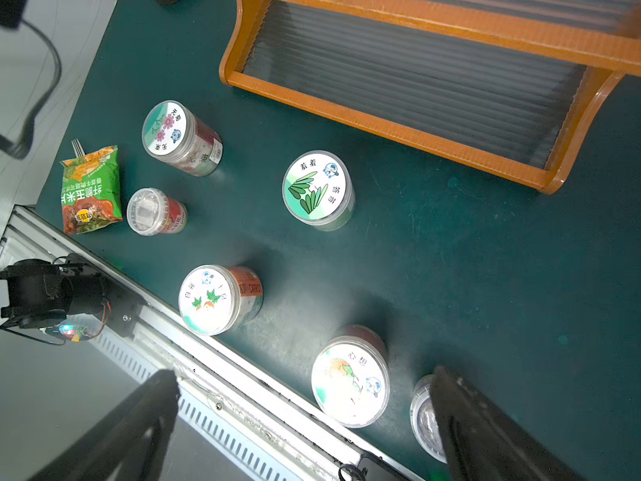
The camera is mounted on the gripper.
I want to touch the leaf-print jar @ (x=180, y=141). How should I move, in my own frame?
Left by 17.5 cm, then up by 2.7 cm, then forward by 33.5 cm
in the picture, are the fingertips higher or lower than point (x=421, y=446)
Higher
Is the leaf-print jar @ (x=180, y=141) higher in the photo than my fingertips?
Yes
